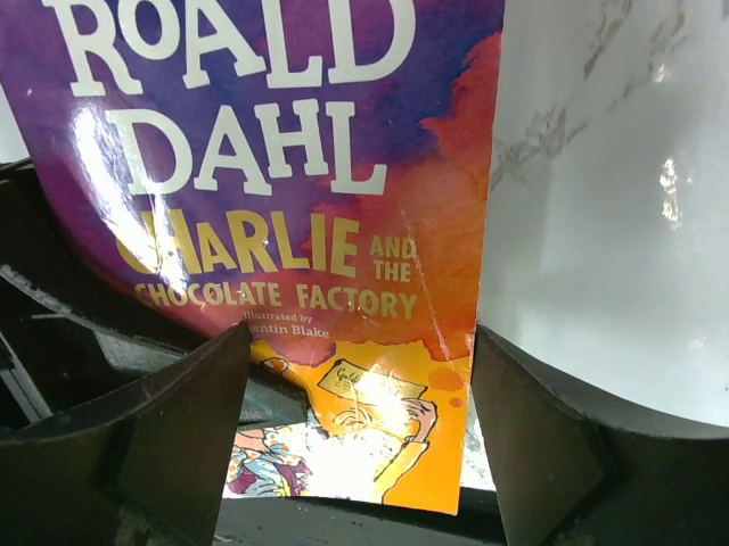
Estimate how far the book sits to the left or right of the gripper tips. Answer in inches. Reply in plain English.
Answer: Best guess: 0.9 inches left.
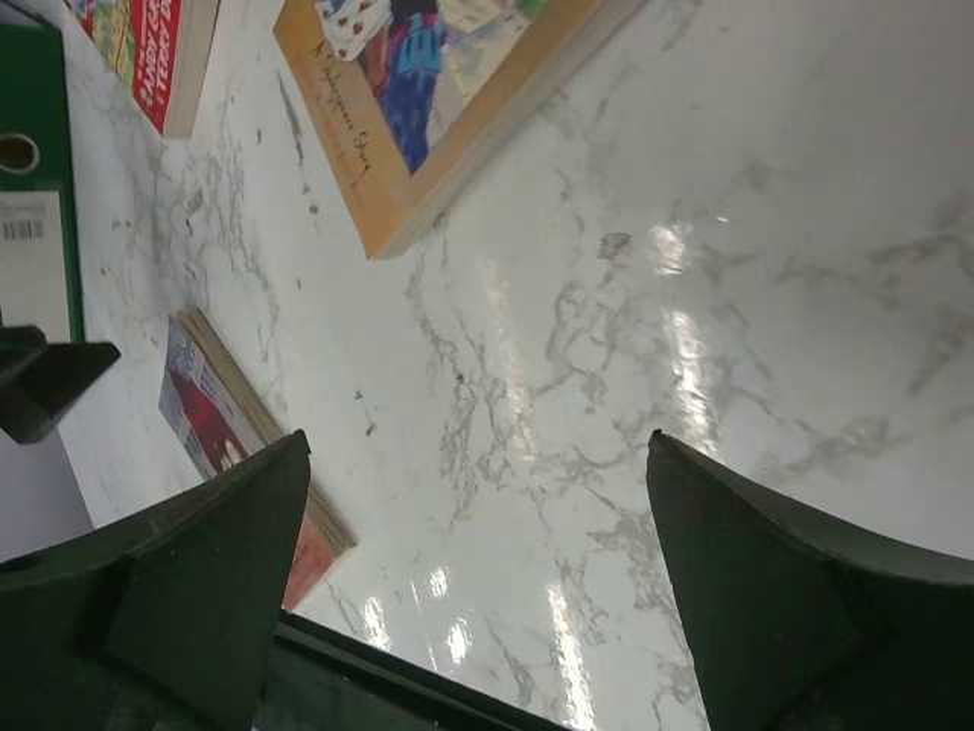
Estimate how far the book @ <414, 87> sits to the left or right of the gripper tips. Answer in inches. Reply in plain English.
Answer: Best guess: 0.9 inches left.
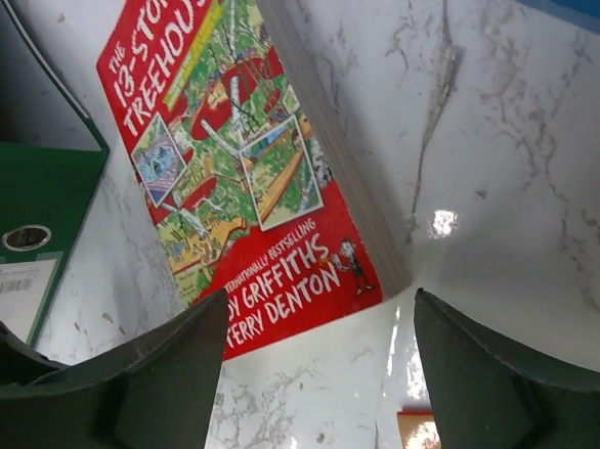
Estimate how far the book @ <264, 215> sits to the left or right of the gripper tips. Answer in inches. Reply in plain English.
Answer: Best guess: 1.0 inches left.
